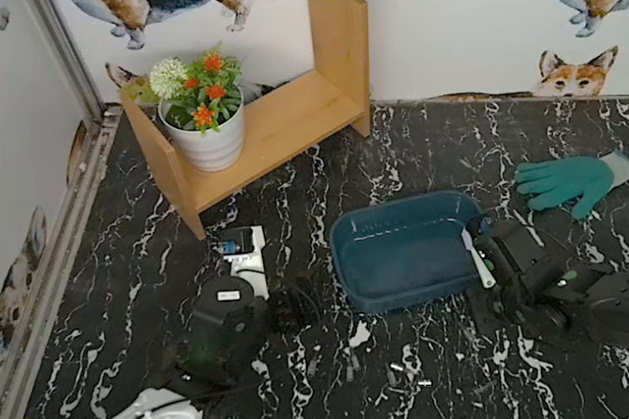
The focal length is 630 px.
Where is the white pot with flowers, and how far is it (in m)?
(200, 100), 0.943 m
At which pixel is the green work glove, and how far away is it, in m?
(587, 182), 1.101 m
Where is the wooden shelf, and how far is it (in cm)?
(292, 115), 116.2 cm
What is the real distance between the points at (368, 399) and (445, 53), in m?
0.643
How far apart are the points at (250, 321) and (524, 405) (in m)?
0.419
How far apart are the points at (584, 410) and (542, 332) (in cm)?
27.5
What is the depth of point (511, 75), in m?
1.249
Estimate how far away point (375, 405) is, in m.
0.872
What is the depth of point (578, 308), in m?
0.636
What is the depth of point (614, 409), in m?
0.866
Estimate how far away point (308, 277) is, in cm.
78.5
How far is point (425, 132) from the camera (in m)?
1.200
